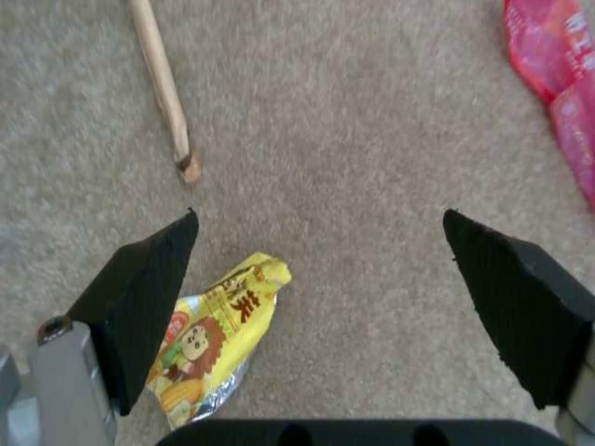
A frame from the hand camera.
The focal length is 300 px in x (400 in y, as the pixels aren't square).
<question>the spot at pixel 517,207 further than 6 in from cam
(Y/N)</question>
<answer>Y</answer>
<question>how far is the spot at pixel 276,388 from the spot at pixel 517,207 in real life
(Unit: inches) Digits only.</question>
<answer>9.6</answer>
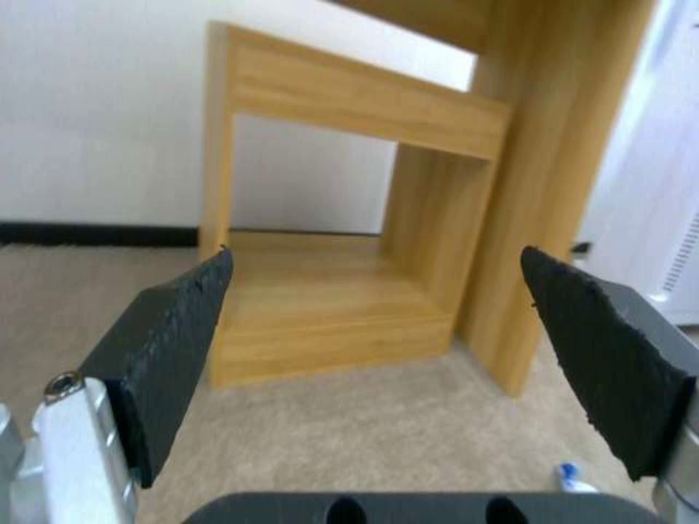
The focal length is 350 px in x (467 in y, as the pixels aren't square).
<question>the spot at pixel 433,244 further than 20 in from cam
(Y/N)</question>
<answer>Y</answer>
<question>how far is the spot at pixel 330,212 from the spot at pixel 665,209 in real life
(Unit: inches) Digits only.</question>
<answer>42.5</answer>
